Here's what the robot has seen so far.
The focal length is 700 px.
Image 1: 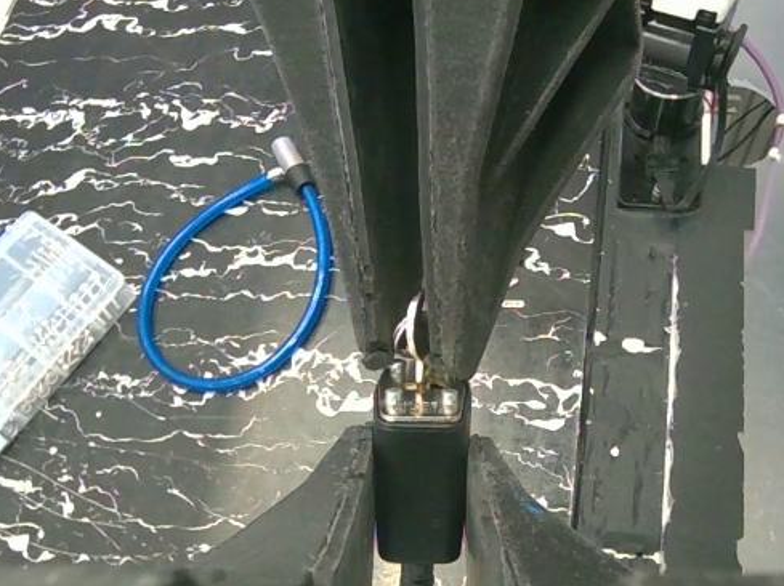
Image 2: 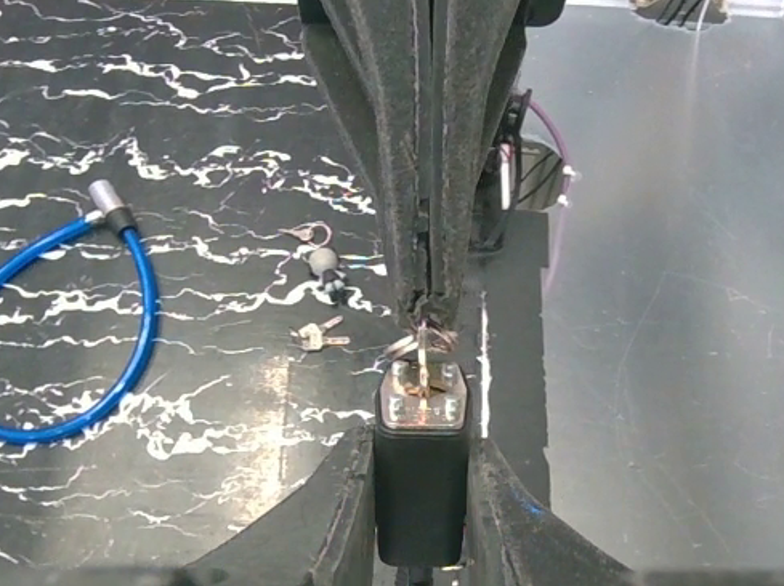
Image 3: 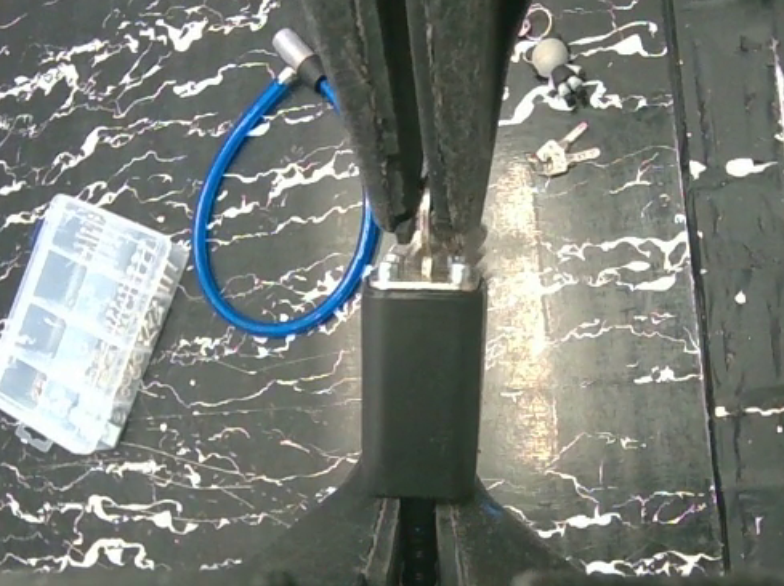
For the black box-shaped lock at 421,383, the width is 17 mm.
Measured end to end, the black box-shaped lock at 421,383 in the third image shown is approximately 31 mm.
